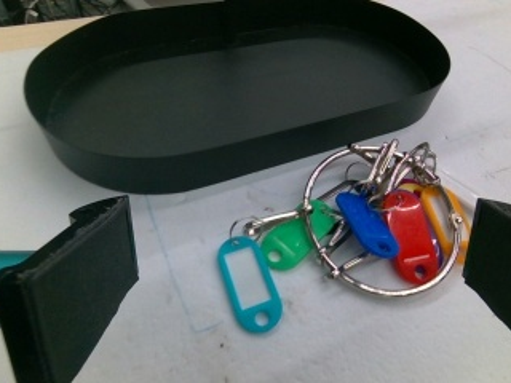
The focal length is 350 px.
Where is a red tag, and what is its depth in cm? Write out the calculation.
Location: (415, 262)
Opposite edges: (401, 191), (420, 283)
Size in the image = √((420 - 401)² + (283 - 191)²) = 94 px
Real size ≈ 4.9 cm
Distance from the camera = focal length × real size / size in the image = 350 × 4.9 / 94 = 18.2 cm
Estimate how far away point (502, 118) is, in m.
0.271
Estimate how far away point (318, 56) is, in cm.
30.2
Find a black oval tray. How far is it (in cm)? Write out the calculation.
Location: (184, 96)
Opposite edges: (34, 116), (450, 67)
Size in the image = √((450 - 34)² + (116 - 67)²) = 419 px
Real size ≈ 28.9 cm
Distance from the camera = focal length × real size / size in the image = 350 × 28.9 / 419 = 24.1 cm
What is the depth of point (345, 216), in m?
0.179
